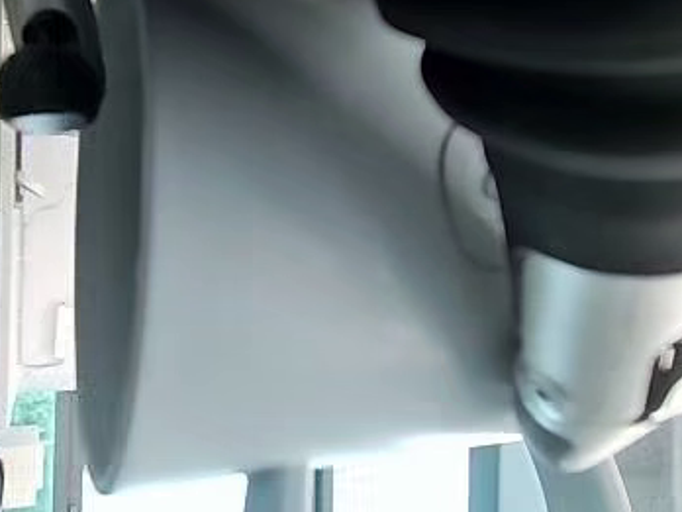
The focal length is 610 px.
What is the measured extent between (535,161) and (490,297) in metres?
0.036

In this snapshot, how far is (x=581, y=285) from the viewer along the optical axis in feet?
0.247

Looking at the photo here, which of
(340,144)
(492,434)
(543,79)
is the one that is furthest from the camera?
(492,434)

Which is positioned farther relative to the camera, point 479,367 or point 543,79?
point 479,367

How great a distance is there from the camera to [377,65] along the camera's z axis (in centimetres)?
9.3

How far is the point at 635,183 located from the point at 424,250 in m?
0.034

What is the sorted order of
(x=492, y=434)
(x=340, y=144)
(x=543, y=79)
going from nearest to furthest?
(x=543, y=79) < (x=340, y=144) < (x=492, y=434)

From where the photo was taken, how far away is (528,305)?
85 mm

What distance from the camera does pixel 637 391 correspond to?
89 mm

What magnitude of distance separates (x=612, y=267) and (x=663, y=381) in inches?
1.02

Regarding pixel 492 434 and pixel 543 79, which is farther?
pixel 492 434

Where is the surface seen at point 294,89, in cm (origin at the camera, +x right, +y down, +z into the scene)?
(-0.7, -2.4, 8.5)

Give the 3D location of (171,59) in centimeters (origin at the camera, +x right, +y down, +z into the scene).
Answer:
(-2.3, -2.7, 7.9)

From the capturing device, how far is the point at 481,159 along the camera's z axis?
0.096 metres

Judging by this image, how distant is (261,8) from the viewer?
0.089m

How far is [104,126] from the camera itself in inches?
4.80

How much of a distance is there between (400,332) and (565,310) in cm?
2.2

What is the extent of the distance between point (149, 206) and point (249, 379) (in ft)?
0.088

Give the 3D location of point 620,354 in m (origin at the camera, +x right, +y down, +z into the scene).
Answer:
(0.034, 0.012, 0.082)

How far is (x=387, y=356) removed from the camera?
0.091 meters

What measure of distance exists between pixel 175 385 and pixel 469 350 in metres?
0.045

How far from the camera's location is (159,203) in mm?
74
